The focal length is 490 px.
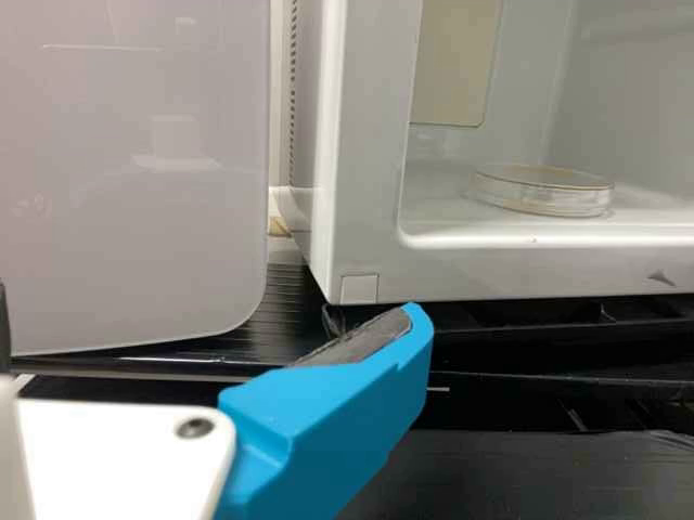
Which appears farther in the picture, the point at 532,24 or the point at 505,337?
the point at 532,24

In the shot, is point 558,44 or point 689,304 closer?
point 689,304

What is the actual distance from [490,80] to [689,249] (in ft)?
0.990

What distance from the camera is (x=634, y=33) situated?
0.428 m

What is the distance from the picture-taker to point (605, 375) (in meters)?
0.272

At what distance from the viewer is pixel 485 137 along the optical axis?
53.5 cm

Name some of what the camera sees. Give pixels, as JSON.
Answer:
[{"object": "clear dish", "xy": [542, 192]}]

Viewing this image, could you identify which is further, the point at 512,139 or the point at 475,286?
the point at 512,139

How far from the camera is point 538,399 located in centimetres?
26.1

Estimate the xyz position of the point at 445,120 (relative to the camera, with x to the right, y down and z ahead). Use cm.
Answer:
(10.5, -14.8, 52.1)

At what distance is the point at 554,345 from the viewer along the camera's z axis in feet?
0.911

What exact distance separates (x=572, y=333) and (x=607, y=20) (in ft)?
1.149

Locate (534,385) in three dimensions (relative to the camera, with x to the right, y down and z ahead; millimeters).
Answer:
(100, 67, 263)

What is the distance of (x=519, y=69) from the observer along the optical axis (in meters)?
0.514

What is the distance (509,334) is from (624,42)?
334mm

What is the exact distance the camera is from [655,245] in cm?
27.4

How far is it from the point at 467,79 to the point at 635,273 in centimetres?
30.5

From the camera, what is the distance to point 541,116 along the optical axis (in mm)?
534
